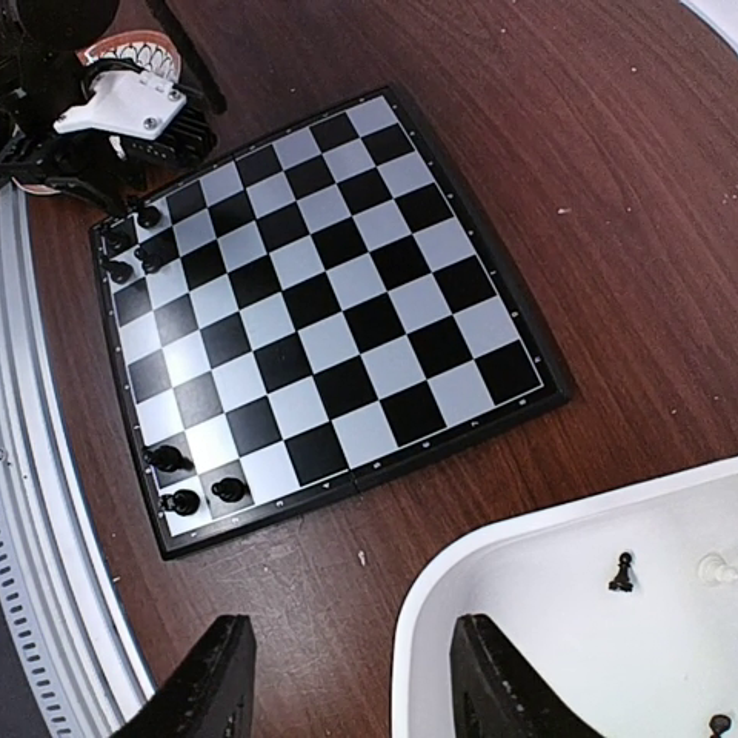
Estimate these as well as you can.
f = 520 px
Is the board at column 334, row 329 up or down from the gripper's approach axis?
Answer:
Down
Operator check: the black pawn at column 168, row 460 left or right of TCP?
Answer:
Left
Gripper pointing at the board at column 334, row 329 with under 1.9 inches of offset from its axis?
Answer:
Yes
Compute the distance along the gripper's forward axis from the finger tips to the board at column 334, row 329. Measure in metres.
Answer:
0.250 metres
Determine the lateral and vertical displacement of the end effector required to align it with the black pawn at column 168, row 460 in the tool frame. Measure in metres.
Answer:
0.118 metres left, 0.101 metres down
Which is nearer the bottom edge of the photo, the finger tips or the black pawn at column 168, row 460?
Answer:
The finger tips
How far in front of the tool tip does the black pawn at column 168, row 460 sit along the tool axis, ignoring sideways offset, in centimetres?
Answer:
21.1 centimetres
